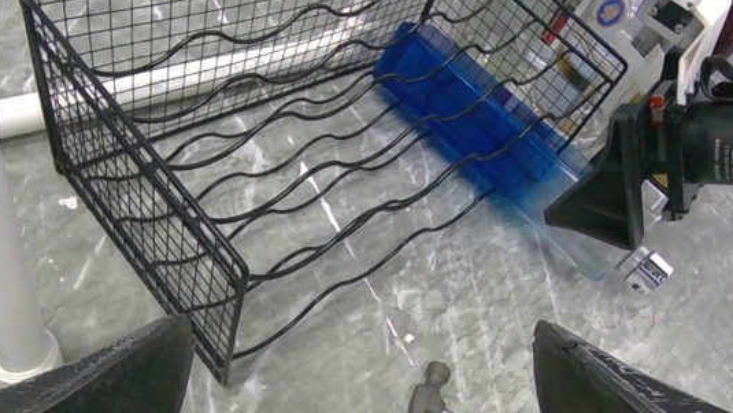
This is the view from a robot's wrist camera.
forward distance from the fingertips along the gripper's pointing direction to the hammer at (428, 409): 0.097 meters
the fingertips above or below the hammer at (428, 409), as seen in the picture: above
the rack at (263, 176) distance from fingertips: 0.352 meters
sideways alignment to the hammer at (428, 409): 0.035 meters right
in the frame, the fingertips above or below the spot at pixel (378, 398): above
